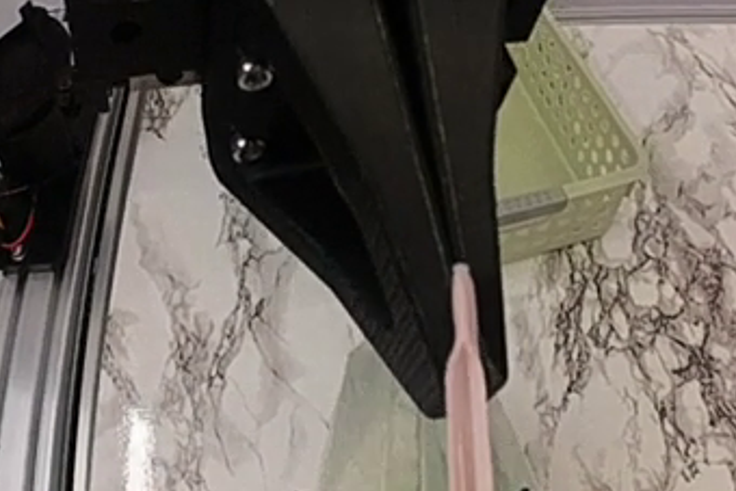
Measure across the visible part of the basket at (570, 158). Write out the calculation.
Physical span ≈ 15.7 cm
Edges: (562, 32), (574, 244)
Span in the image = √((574 − 562)² + (244 − 32)²) = 212 px
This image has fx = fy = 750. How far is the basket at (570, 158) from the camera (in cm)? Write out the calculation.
Distance from the camera = focal length × physical span ÷ span in the image = 750 × 15.7 ÷ 212 = 55.5 cm
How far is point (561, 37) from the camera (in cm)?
54.3
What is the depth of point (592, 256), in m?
0.514
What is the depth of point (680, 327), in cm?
47.6
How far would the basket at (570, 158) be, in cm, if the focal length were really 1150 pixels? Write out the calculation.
Distance from the camera = focal length × physical span ÷ span in the image = 1150 × 15.7 ÷ 212 = 85.2 cm
